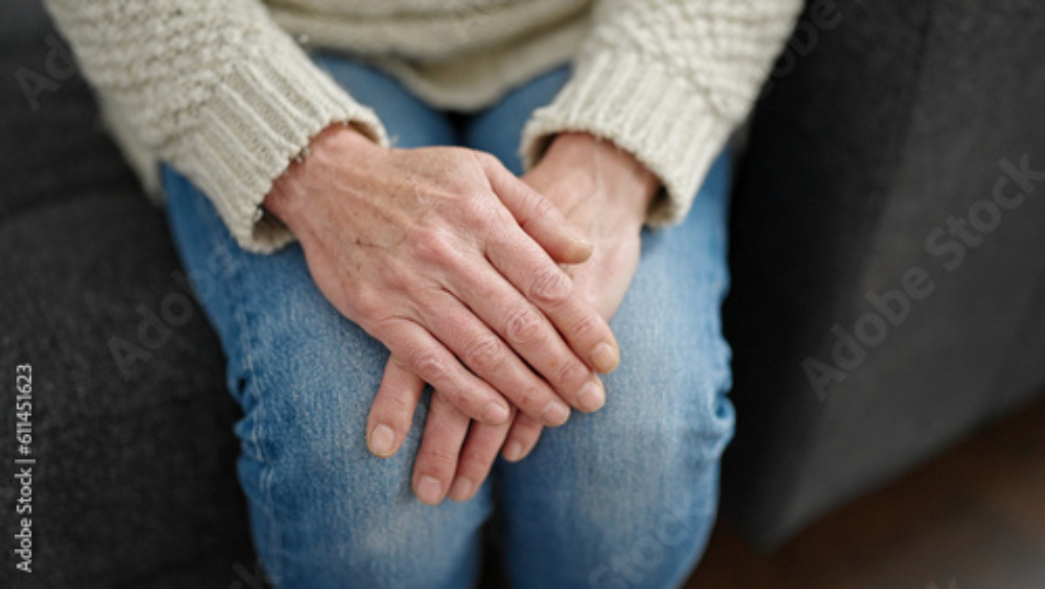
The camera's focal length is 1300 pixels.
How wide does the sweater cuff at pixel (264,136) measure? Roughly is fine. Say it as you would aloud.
nine centimetres

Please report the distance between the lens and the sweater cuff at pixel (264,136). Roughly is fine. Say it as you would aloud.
sixty-three centimetres

